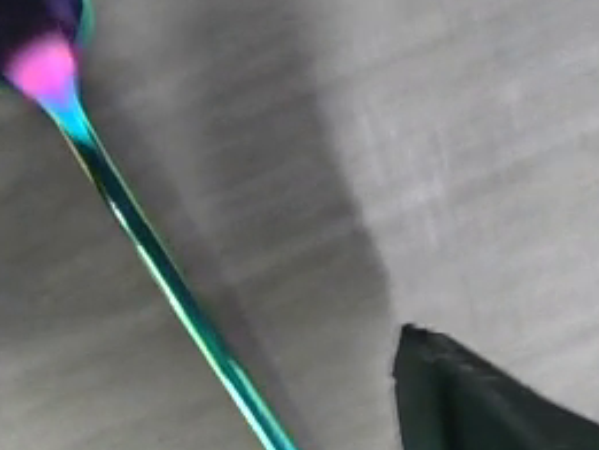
**For this image, determine the depth of point (232, 76). A rough figure will do.**
Point (232, 76) sits about 146 mm away.

**Give me the depth of point (338, 42). A rough figure will do.**
Its depth is about 147 mm.

**Point (230, 115) — depth? A rough figure will do.**
The depth is 148 mm.

**distance from camera to point (69, 322)? A rough figure will do.**
About 155 mm.

